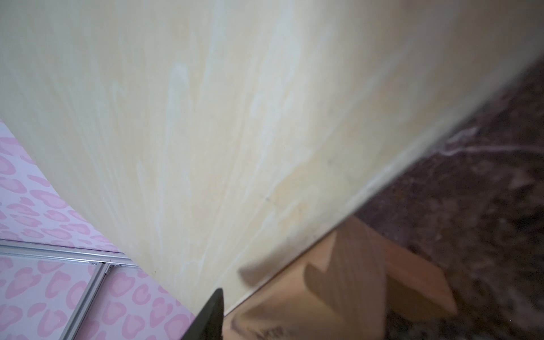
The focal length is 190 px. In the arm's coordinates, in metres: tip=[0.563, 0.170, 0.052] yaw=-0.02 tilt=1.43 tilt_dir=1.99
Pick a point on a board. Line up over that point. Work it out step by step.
Board: at (214, 124)
Where the gripper would land: (279, 280)
Offset right in the picture ≈ 0.065 m, after correcting for the viewing angle (in raw pixels, the point is left of the landing spot)
Offset up in the picture ≈ 0.022 m
Picture right, in the arm's axes = (cos(yaw), sin(yaw)) = (cos(-0.02), sin(-0.02)) = (1.000, -0.020)
Picture up, in the arm's axes = (-sin(yaw), cos(yaw)) = (0.020, 1.000)
Move = offset right · picture right + offset up · picture up = 0.065 · (1.000, -0.020) + 0.022 · (0.020, 1.000) = (0.065, 0.021) m
Target = tip + move = (0.563, 0.170) + (0.065, 0.021) = (0.628, 0.191) m
Distance to move = √(0.065² + 0.021²) = 0.068 m
Already lined up (within 0.02 m)? 0.068 ≥ 0.02, so no
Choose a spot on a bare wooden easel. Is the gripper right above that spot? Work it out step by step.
Bare wooden easel: at (325, 299)
Where the gripper would land: (279, 280)
Offset right in the picture ≈ 0.059 m
Offset up in the picture ≈ -0.012 m
Picture right, in the arm's axes = (cos(yaw), sin(yaw)) = (cos(-0.02), sin(-0.02)) = (1.000, -0.020)
Picture up, in the arm's axes = (-sin(yaw), cos(yaw)) = (0.020, 1.000)
Move = offset right · picture right + offset up · picture up = 0.059 · (1.000, -0.020) + (-0.012) · (0.020, 1.000) = (0.059, -0.013) m
Target = tip + move = (0.563, 0.170) + (0.059, -0.013) = (0.622, 0.157) m
Distance to move = √(0.059² + (-0.013)²) = 0.060 m
Lined up (within 0.02 m)? 0.060 ≥ 0.02, so no
